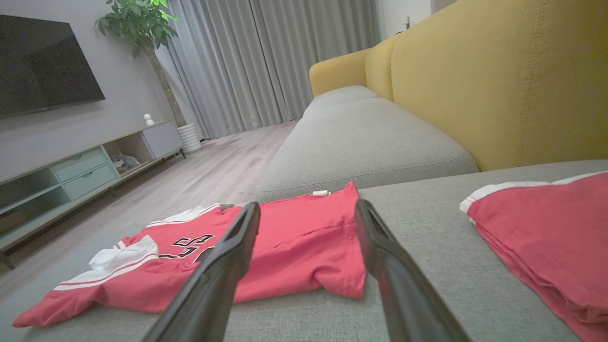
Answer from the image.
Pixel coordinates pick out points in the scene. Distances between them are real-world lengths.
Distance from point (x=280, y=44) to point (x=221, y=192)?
That's roughly 2.60 m.
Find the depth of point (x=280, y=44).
The camera is 3.20 m from point (x=280, y=44).
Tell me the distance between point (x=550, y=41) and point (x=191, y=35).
~4.04 m
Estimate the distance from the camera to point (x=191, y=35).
That's 3.27 m.
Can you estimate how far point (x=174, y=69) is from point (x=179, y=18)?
approx 0.68 m
